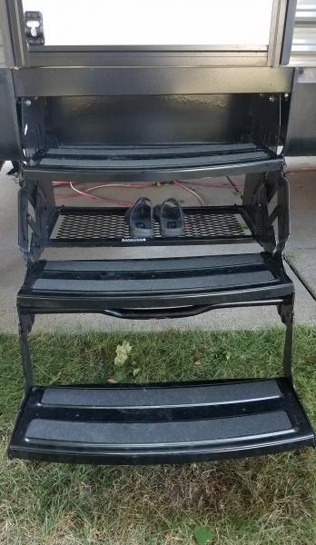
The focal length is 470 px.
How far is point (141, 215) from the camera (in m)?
2.517
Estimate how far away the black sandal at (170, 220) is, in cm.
254.1
